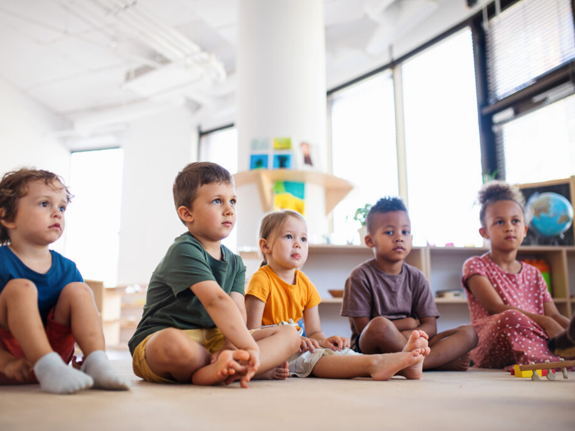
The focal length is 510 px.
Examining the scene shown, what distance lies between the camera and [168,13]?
5.41 metres

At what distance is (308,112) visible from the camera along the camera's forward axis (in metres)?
3.83

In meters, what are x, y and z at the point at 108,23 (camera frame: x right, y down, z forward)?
(-1.91, -2.05, 5.43)

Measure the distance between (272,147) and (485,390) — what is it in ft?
8.95

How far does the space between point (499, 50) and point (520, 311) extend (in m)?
3.01

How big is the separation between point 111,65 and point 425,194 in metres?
4.11

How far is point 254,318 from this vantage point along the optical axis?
1717mm

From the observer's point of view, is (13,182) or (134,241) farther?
(134,241)

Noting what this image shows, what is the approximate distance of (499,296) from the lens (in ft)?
7.46

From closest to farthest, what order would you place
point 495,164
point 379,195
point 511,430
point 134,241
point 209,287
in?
point 511,430 → point 209,287 → point 495,164 → point 379,195 → point 134,241

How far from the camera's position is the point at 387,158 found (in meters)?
5.41

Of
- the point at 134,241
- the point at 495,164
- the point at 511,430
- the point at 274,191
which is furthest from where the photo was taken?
the point at 134,241

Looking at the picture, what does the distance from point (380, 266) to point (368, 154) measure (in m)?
3.63

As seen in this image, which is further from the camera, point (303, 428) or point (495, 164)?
point (495, 164)

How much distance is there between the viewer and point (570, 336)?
0.90 m

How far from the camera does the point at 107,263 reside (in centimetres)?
728

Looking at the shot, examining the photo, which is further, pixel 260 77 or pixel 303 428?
pixel 260 77

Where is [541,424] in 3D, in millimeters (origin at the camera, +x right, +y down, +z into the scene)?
(359, 295, 735)

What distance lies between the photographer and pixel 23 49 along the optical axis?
5.97 metres

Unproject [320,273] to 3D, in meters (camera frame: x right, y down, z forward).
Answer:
(0.20, 0.35, 3.09)

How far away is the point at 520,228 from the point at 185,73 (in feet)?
14.2

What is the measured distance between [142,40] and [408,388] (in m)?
5.00

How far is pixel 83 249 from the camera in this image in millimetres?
7523
